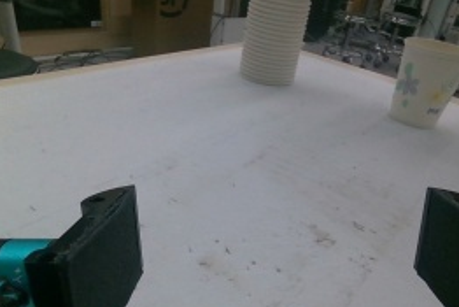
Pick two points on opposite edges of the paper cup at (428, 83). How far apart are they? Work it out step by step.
Physical span ≈ 5.8 cm
Edges: (398, 76), (454, 90)
Span in the image = √((454 - 398)² + (90 - 76)²) = 58 px
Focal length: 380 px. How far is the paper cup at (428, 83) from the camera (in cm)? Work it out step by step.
Distance from the camera = focal length · physical span / span in the image = 380 · 5.8 / 58 = 38.0 cm
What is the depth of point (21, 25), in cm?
226.8
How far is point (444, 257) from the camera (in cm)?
9.6
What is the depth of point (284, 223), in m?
0.242
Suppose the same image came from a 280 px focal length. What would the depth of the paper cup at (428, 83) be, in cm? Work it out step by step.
Distance from the camera = focal length · physical span / span in the image = 280 · 5.8 / 58 = 28.0 cm
